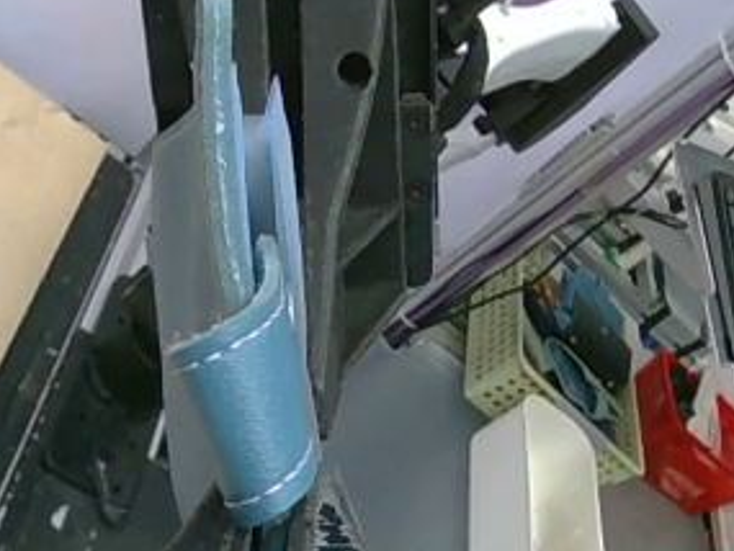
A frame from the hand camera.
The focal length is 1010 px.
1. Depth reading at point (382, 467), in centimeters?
Roughly 89.9 cm.
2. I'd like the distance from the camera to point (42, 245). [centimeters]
Roughly 77.5 cm.
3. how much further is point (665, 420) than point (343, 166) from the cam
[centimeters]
Roughly 291.9 cm.
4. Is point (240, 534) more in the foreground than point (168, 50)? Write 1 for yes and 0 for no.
1
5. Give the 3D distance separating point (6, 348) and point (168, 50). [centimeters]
Roughly 50.9 cm.
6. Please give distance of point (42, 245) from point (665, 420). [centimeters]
Roughly 268.5 cm.
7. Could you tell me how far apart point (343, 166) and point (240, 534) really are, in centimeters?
Roughly 12.0 cm.
